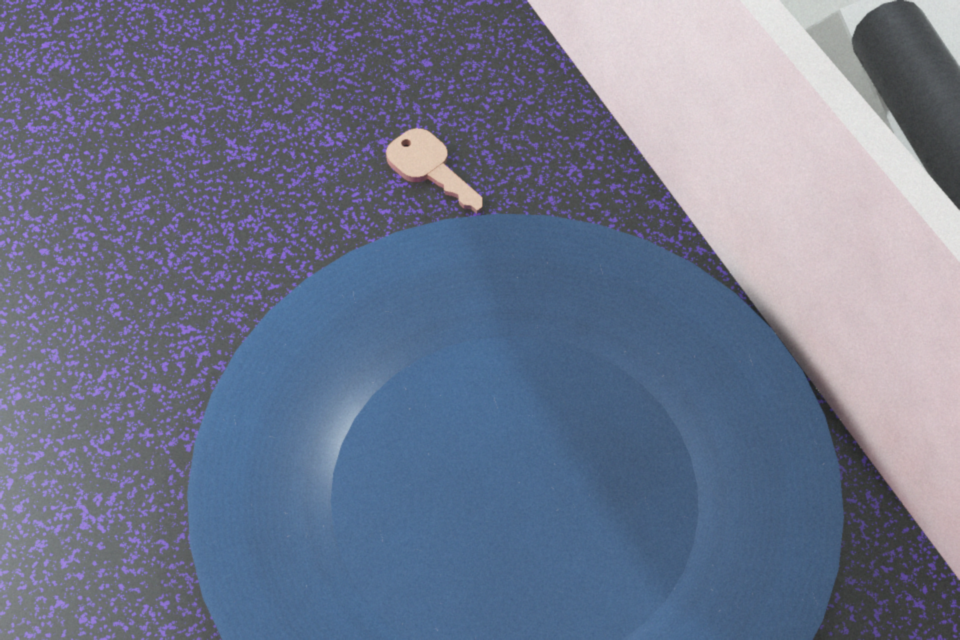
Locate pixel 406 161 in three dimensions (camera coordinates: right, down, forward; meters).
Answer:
(-0.028, -0.060, 0.614)

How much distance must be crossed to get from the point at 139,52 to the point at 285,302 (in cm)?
14.6

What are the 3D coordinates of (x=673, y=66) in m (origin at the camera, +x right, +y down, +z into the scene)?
(0.068, -0.089, 0.564)

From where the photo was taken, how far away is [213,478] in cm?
53.1

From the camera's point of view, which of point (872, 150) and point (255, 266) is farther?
point (255, 266)

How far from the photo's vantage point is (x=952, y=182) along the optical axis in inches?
19.99

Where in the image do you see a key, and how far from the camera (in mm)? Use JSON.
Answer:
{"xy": [429, 166], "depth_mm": 612}

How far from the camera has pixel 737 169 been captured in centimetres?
55.2

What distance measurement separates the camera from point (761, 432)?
0.54 metres

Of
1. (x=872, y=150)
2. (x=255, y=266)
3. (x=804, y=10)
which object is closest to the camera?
(x=872, y=150)

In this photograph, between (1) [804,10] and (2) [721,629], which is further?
(1) [804,10]

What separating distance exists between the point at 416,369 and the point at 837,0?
24.4 cm

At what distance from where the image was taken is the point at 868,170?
475 mm

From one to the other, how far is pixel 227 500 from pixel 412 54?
21.2cm

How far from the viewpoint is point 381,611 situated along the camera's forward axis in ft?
1.70

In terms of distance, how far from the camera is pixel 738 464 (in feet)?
1.77

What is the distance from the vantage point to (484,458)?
54.6 cm

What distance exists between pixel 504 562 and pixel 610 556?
35 mm
